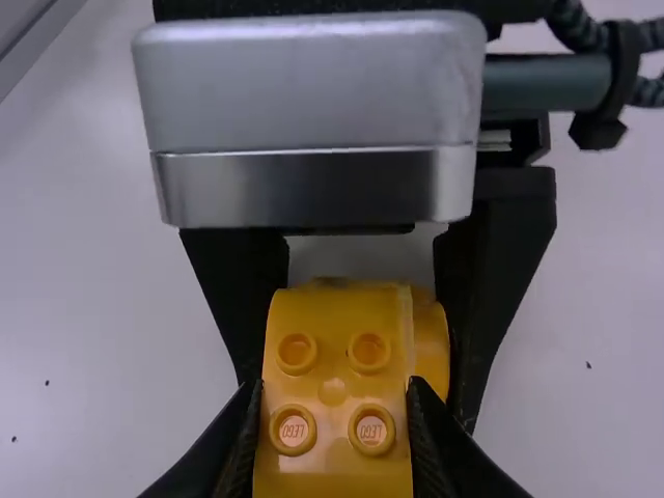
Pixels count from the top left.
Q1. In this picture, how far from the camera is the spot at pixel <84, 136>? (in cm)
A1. Approximately 24.2 centimeters.

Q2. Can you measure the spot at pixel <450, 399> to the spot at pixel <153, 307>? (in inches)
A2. Approximately 4.9 inches.

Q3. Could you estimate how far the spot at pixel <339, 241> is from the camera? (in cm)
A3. Close to 18.7 centimeters.

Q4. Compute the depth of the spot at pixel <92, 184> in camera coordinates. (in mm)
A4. The spot at pixel <92, 184> sits about 219 millimeters away.

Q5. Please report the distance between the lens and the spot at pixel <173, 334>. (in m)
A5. Around 0.165 meters.

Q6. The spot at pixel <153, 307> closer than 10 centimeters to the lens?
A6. no

